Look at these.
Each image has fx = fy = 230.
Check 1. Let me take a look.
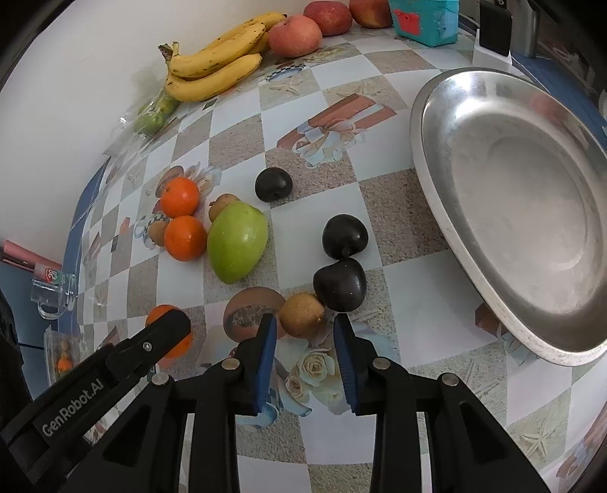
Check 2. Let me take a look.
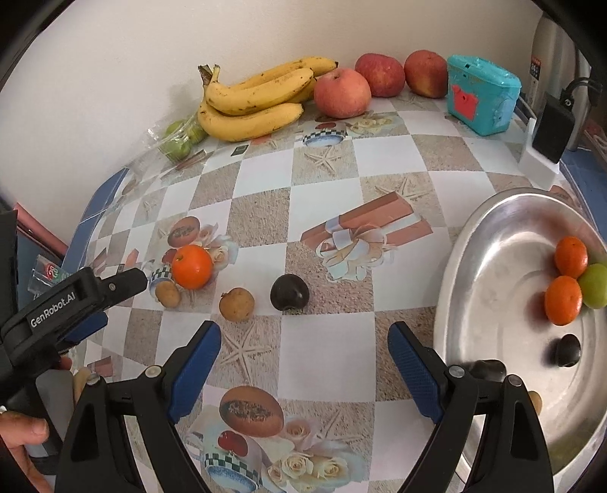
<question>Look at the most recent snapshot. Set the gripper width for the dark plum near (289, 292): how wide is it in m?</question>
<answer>0.027</answer>
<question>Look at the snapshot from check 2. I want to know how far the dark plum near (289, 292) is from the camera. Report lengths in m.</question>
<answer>0.154</answer>
